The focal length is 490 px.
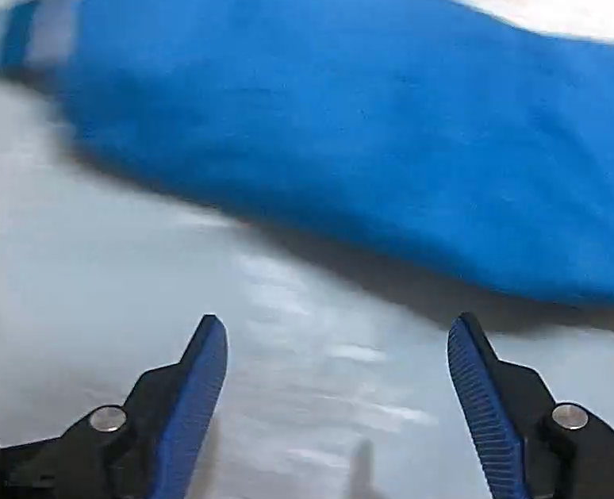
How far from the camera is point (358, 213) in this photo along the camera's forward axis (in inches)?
6.73

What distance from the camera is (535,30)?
8.55 inches

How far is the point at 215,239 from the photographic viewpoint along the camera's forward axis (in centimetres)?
18.2

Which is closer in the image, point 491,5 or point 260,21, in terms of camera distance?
point 260,21

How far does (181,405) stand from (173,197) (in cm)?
10.9

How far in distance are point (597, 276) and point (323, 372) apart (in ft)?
0.380

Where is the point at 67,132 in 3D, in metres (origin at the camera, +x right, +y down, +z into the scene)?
(-0.096, -0.044, 0.173)

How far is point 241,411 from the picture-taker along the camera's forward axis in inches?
6.87

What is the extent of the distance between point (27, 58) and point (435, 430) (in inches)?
8.67

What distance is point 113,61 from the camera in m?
0.157

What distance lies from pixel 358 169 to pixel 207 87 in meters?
0.062

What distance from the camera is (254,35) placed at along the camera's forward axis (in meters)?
0.171

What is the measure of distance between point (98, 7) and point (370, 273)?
14.8 cm

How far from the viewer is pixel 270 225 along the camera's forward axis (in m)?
0.187

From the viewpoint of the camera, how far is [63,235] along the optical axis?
169mm

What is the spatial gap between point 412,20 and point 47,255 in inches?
7.16

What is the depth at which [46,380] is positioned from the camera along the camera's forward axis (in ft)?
0.517

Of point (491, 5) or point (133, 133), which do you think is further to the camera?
point (491, 5)

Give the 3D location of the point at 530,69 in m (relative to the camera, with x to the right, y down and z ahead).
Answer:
(0.107, -0.085, 0.204)

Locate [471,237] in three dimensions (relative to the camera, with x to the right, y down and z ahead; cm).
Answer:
(6.2, -0.4, 17.6)
